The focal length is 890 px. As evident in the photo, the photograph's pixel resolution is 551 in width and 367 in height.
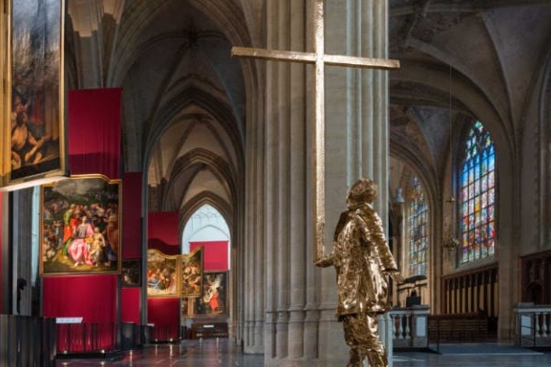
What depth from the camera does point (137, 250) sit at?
2753 centimetres

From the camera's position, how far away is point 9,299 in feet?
34.8

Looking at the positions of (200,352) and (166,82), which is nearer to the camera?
(200,352)

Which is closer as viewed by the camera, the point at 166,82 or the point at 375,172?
the point at 375,172

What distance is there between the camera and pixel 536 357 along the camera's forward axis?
17.6 meters

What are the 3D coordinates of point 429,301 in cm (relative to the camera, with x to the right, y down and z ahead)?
(719, 551, 4118)

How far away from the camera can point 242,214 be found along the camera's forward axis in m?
37.9

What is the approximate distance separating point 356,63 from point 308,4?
4882 millimetres

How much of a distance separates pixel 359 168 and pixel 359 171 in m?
0.05

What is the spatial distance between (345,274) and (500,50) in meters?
22.7

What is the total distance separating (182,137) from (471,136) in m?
14.1

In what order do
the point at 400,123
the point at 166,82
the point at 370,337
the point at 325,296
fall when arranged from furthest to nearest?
1. the point at 400,123
2. the point at 166,82
3. the point at 325,296
4. the point at 370,337

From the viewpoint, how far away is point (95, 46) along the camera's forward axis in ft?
79.7

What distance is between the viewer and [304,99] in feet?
42.2

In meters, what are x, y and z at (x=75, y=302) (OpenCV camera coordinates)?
(-4.58, 2.73, 20.44)

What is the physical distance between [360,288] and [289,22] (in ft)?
22.8

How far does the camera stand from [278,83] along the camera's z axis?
13673 millimetres

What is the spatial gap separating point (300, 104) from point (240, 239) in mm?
25852

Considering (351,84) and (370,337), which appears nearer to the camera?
(370,337)

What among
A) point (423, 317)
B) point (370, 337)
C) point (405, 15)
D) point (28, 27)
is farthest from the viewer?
point (405, 15)

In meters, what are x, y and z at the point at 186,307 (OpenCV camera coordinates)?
(-5.82, 8.06, 58.05)

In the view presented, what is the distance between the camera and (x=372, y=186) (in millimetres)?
7925

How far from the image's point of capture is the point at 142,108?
33212 mm
